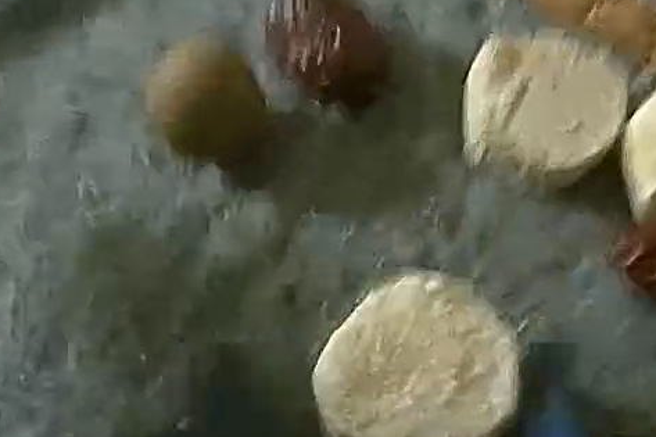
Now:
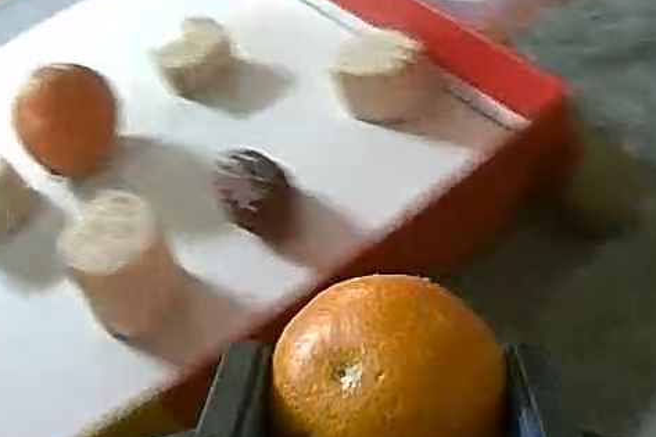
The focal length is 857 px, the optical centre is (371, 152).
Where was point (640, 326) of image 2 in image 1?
out of view
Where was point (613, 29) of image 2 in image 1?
out of view
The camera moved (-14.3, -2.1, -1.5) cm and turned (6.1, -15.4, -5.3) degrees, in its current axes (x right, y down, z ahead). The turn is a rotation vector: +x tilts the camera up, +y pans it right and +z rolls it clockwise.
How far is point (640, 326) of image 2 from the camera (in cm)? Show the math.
Same point in image 1: out of view, so can't triangulate
Depth by eye ≈ 19.4 cm
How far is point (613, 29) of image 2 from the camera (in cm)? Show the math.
Same point in image 1: out of view, so can't triangulate
Depth by eye ≈ 26.5 cm
